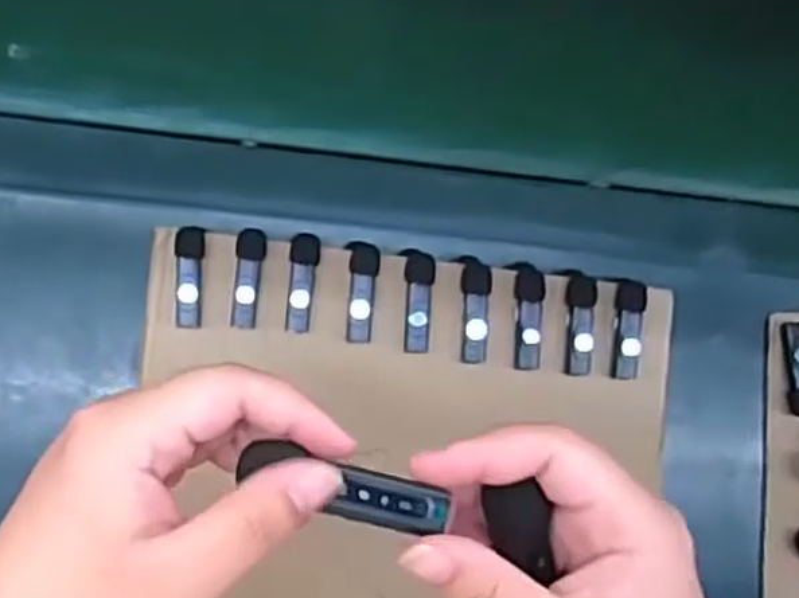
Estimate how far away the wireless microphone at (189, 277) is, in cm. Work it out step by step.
Edge pixels: (189, 226), (189, 328)
Physical size across the line of sight ≈ 6.6 cm
Size in the image = 328 - 226 = 102 px
Focal length ≈ 920 px
Distance from the camera = focal length × physical size / size in the image = 920 × 6.6 / 102 = 59.5 cm
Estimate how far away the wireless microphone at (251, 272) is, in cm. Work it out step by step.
Edge pixels: (252, 228), (246, 329)
Physical size across the line of sight ≈ 6.6 cm
Size in the image = √((252 - 246)² + (329 - 228)²) = 101 px
Distance from the camera = focal length × physical size / size in the image = 920 × 6.6 / 101 = 60.1 cm
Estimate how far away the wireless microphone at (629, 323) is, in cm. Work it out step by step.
Edge pixels: (632, 280), (627, 380)
Physical size across the line of sight ≈ 6.6 cm
Size in the image = √((632 - 627)² + (380 - 280)²) = 100 px
Distance from the camera = focal length × physical size / size in the image = 920 × 6.6 / 100 = 60.7 cm
